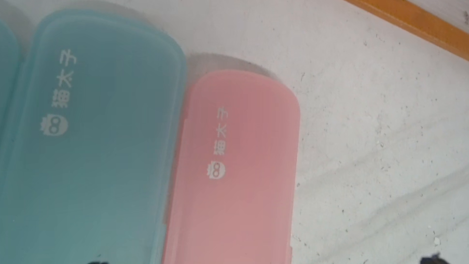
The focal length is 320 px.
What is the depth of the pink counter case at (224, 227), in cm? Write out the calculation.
Physical size ≈ 7.5 cm
Edges: (166, 220), (291, 235)
Size in pixels = √((291 − 166)² + (235 − 220)²) = 126 px
Depth = focal length × physical size / size in pixels = 320 × 7.5 / 126 = 19.0 cm
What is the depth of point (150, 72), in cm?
17.0
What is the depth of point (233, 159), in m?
0.187
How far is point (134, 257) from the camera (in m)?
0.158
